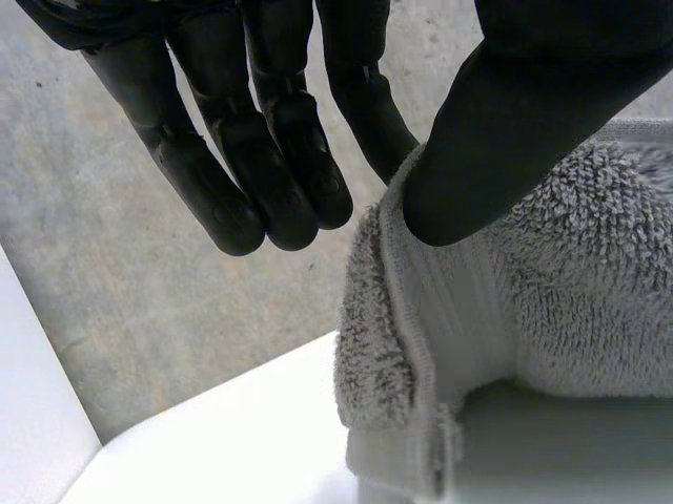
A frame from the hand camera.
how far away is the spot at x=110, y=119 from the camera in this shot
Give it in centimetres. 55 cm
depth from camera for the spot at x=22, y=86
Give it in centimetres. 53 cm
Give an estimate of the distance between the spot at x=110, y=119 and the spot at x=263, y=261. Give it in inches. 11 in
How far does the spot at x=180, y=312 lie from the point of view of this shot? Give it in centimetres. 57 cm
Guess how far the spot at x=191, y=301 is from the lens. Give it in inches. 23 in
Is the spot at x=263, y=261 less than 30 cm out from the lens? no
